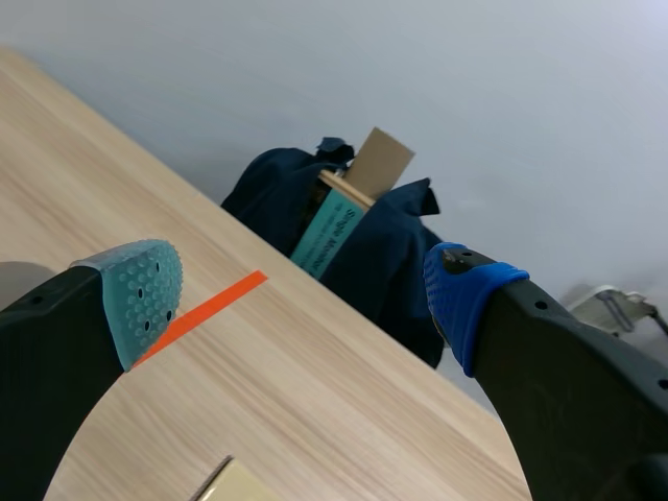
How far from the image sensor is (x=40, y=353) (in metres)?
0.078

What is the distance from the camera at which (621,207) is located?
5.119 feet

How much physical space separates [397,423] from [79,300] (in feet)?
1.442

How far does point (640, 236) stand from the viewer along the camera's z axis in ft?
5.625

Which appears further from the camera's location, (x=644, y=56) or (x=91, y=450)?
(x=644, y=56)

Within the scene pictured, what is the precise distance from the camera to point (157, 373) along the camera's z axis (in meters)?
0.384

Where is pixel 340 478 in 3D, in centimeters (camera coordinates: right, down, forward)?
(0.0, 21.9, 38.5)

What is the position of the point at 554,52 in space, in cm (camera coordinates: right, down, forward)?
(56.7, -51.7, 106.7)

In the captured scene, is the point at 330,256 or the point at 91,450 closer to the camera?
the point at 91,450

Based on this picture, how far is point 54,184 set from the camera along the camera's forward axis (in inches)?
20.21

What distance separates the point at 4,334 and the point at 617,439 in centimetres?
10.4

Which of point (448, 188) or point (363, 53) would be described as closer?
point (363, 53)

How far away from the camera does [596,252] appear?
1.704 m

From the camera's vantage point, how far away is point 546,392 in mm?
79

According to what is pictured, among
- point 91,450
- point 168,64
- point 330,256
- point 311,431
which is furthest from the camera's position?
point 168,64

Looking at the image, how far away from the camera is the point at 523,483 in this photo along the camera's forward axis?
0.477 metres

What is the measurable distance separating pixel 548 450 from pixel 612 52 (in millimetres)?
1379

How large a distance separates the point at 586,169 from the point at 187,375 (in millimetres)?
1451

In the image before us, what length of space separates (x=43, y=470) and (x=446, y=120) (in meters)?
1.165

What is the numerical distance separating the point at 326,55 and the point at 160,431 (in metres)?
0.859

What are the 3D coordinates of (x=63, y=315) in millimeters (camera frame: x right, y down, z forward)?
(-57, 14, 83)

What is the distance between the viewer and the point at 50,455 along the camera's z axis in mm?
84

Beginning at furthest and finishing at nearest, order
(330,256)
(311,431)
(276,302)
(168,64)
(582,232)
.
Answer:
(582,232) > (168,64) > (330,256) > (276,302) > (311,431)
